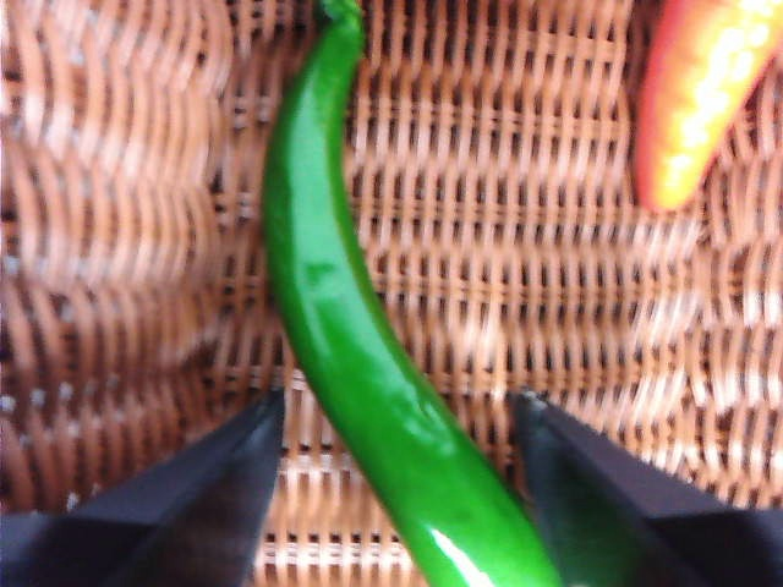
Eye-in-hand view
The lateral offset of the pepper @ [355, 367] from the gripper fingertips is 0.011 m to the left.
